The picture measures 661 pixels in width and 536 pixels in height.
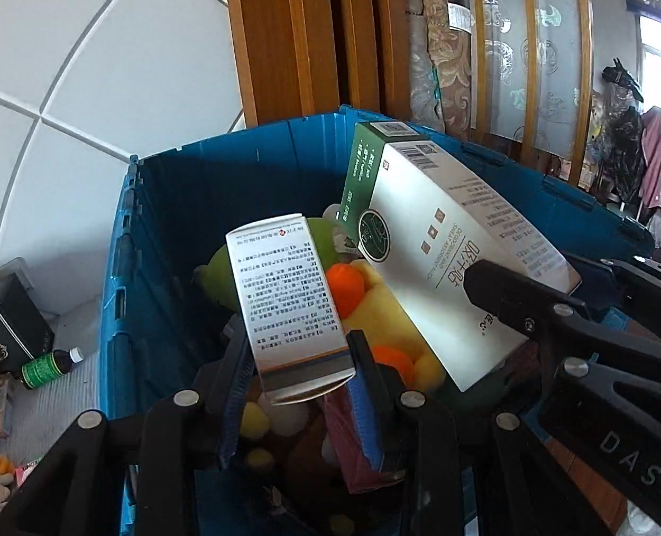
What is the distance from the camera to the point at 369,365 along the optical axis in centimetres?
9.5

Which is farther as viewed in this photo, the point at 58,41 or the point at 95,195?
the point at 95,195

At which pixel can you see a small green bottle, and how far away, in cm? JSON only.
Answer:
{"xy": [49, 365], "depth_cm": 39.4}

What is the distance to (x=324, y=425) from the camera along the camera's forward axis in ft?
0.860

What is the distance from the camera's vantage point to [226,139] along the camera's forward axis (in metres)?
0.488

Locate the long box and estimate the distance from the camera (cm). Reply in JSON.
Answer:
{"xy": [451, 262], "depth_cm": 13.3}

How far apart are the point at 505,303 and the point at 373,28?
2.610 feet

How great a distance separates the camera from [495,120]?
1.074 m

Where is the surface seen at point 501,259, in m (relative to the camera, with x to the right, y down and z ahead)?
(0.065, -0.003, 0.111)

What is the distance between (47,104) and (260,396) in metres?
0.636

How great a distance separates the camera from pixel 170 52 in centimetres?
49.8

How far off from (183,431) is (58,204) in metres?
0.678

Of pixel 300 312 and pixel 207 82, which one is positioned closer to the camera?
pixel 300 312

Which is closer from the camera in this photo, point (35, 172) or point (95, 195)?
point (35, 172)

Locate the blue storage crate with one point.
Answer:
(155, 268)

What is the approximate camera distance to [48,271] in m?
0.506

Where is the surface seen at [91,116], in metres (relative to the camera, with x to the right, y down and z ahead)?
(-0.457, -0.294, 0.454)

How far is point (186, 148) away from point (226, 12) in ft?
1.234

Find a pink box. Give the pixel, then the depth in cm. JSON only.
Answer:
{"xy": [350, 442], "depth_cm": 22.7}

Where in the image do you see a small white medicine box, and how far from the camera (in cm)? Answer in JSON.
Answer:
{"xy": [284, 299], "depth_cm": 10.1}

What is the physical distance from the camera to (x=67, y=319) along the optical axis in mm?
543

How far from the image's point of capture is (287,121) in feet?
1.726
